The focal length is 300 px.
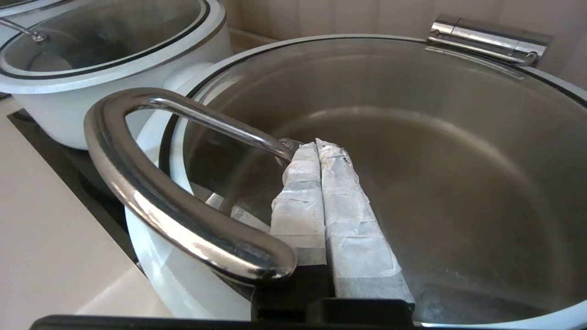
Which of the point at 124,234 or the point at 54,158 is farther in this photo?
the point at 54,158

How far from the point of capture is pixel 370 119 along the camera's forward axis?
1.079 ft

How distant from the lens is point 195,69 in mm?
370

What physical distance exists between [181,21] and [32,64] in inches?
8.54

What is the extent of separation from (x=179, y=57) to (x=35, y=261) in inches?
10.80

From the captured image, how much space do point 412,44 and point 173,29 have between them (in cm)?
39.9

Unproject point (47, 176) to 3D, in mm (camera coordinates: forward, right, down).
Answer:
(390, -330, 15)

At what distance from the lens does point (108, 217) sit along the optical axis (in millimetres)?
333

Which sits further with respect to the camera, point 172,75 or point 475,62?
point 172,75

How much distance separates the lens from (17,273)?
11.43 inches

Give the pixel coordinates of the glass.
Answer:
(435,151)

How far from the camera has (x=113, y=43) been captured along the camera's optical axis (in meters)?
0.51

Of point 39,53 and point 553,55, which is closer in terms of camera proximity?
point 553,55

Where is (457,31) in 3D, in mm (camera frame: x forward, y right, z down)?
(305, 172, -140)

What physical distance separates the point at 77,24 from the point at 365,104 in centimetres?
49.8

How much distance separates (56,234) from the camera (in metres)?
0.32

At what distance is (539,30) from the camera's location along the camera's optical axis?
1.015 ft

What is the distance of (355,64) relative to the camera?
1.041 ft
